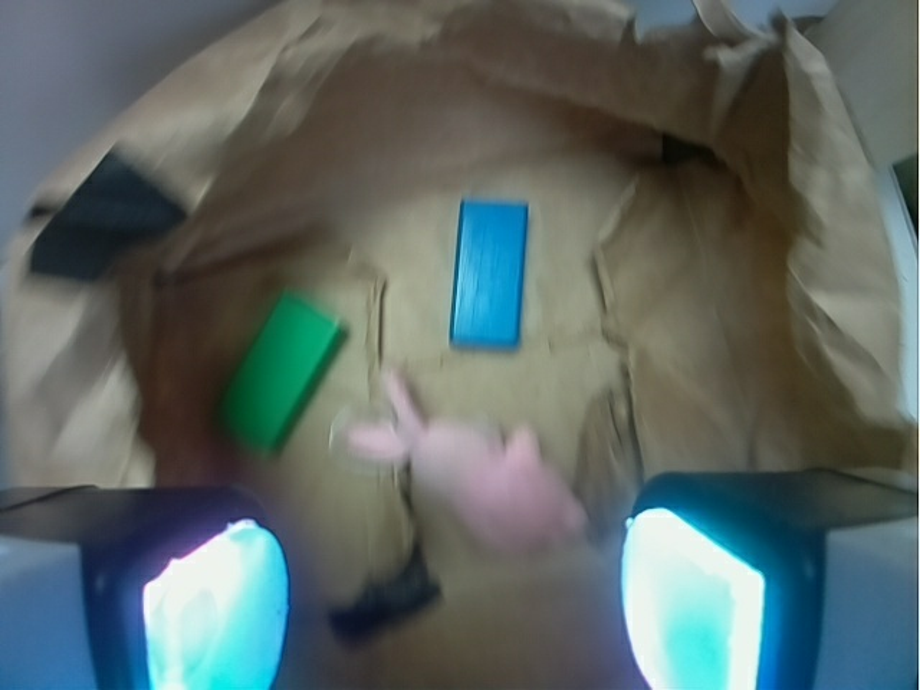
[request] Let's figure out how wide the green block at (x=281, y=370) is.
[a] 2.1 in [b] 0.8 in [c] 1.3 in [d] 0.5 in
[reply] c
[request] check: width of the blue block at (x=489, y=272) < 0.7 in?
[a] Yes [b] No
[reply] b
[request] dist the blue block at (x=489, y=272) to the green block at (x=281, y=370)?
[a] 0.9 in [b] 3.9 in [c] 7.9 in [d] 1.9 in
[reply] b
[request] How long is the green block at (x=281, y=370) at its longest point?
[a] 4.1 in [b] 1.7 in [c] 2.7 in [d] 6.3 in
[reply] c
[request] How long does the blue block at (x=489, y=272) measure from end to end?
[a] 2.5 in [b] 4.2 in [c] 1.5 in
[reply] a
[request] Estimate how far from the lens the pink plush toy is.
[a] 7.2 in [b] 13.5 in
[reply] a
